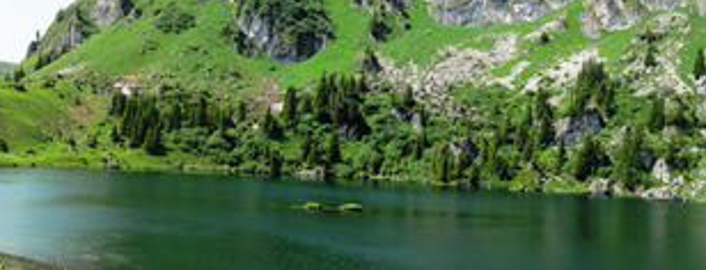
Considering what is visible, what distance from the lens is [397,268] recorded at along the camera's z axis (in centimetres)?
7496

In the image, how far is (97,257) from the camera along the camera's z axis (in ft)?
245

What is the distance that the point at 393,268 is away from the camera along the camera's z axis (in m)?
74.9

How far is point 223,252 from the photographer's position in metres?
80.9

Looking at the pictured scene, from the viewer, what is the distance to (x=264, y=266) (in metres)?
73.7

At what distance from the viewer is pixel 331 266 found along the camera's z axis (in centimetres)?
7500
